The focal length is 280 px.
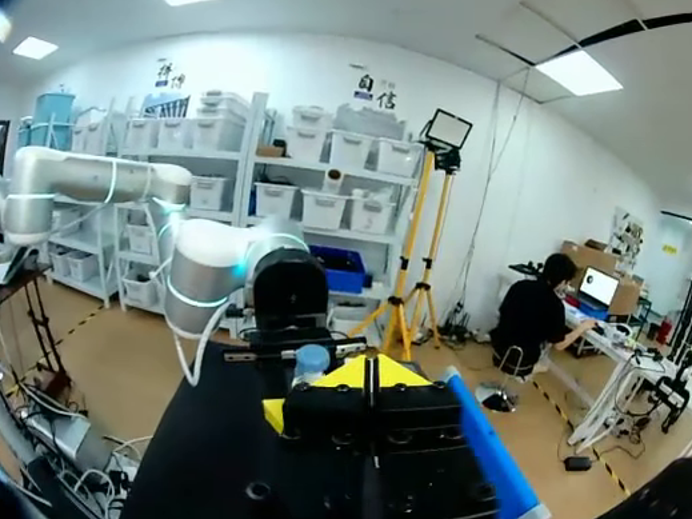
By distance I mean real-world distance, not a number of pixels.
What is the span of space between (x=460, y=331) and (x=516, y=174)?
1.719 m

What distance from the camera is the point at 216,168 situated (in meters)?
2.136

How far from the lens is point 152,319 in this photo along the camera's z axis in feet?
6.540

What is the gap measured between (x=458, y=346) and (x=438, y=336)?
0.221 metres

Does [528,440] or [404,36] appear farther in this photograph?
[404,36]

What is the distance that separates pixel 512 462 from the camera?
0.218m

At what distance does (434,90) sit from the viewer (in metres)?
2.114

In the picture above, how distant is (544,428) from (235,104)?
3.154m

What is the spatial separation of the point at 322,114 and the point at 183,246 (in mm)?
1714

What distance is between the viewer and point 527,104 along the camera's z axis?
7.131 ft

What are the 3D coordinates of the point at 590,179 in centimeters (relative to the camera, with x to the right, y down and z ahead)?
(302.5, -101.2, 242.9)

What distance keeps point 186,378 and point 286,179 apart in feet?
5.983

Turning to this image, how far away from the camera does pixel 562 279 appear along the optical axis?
1305 millimetres

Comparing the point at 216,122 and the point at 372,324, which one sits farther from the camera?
the point at 372,324

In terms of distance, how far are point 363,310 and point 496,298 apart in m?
1.517

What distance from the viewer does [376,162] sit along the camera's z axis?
182.2 cm

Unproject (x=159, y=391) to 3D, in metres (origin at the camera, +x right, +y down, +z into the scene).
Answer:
(-1.167, 0.800, 1.307)

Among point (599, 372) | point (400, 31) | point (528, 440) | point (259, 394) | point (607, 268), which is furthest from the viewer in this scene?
point (607, 268)

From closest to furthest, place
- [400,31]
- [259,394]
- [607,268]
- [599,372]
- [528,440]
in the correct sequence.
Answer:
[259,394] < [528,440] < [400,31] < [599,372] < [607,268]

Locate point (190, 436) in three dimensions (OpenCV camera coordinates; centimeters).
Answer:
(-34.1, 37.1, 44.1)

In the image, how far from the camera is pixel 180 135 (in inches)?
64.62

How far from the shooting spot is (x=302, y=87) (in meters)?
2.053
